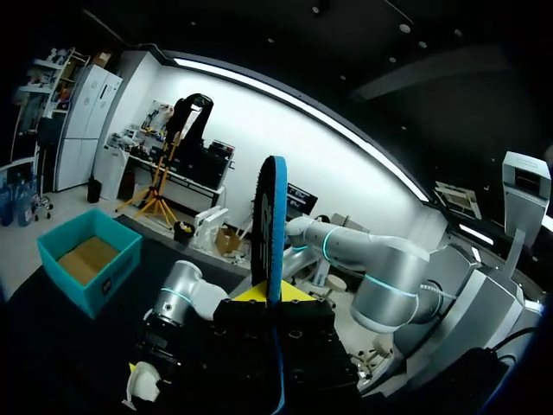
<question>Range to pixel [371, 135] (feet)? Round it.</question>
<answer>Roughly 9 feet.</answer>
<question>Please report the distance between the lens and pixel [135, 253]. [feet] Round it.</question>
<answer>Roughly 2 feet.</answer>
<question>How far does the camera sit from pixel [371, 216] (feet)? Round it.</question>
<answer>Roughly 12 feet.</answer>
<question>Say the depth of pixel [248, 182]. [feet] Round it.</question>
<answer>Roughly 10 feet.</answer>
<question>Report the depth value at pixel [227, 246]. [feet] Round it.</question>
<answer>Roughly 8 feet.</answer>
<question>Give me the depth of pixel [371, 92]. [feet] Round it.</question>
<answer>Roughly 6 feet.</answer>
